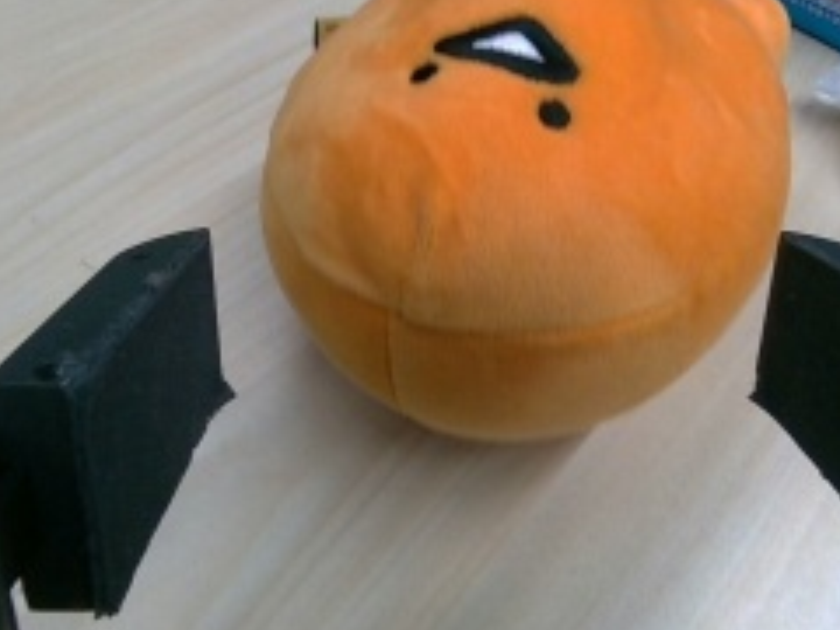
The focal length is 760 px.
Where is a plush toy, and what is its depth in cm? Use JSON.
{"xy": [530, 173], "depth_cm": 13.5}
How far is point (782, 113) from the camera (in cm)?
16.9
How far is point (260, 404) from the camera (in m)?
0.208
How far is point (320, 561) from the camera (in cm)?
18.2
